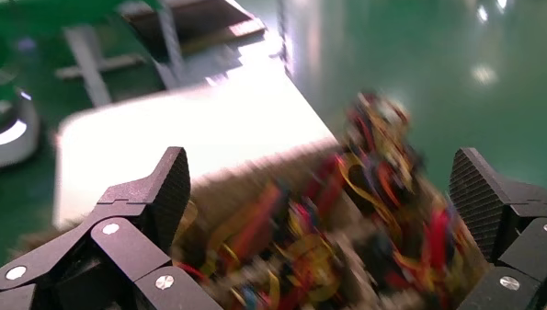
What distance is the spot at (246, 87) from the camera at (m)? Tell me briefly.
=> From the lens, the spot at (246, 87) is about 1.04 metres away.
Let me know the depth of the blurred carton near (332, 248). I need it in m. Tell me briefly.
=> Measured from the camera, the blurred carton near (332, 248) is 0.39 metres away.
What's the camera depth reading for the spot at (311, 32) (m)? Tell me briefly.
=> The z-distance from the camera to the spot at (311, 32) is 2.61 metres.
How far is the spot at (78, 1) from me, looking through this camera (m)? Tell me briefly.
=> The camera sees the spot at (78, 1) at a depth of 1.19 metres.
